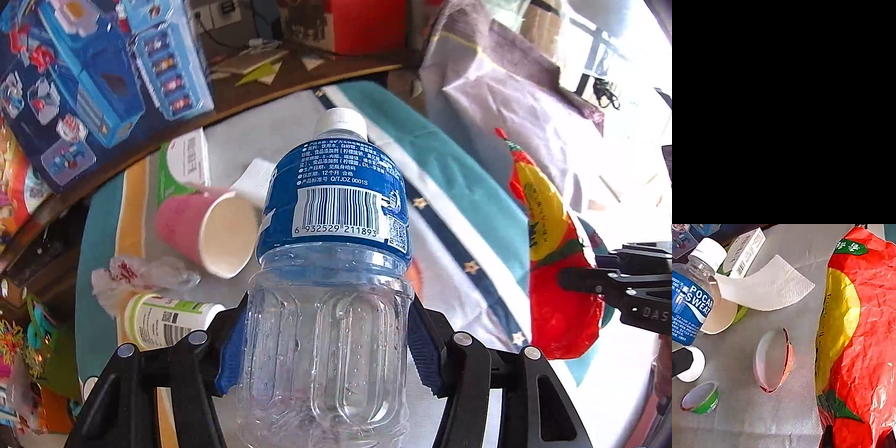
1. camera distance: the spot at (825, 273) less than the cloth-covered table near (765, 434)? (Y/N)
N
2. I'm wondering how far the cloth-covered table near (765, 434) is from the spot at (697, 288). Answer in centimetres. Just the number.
14.8
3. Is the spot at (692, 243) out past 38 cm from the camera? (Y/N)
Y
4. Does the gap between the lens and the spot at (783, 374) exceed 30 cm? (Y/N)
N
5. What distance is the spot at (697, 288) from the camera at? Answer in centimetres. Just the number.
19.3
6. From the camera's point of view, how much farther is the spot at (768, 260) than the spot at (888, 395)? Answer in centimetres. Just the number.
33.2
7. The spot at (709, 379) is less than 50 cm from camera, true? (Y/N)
Y
